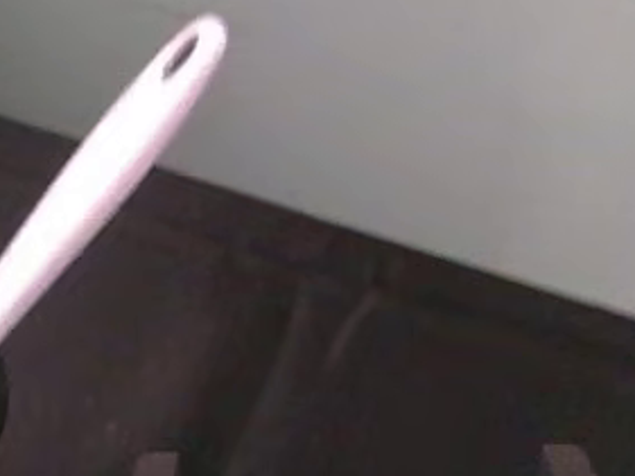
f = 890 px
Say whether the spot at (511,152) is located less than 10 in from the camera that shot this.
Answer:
no
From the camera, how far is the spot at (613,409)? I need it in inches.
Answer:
13.9
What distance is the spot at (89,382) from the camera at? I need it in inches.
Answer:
13.0
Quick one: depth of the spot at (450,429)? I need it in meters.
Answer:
0.335
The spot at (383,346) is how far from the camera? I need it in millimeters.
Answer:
364
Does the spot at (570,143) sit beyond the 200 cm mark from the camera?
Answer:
no
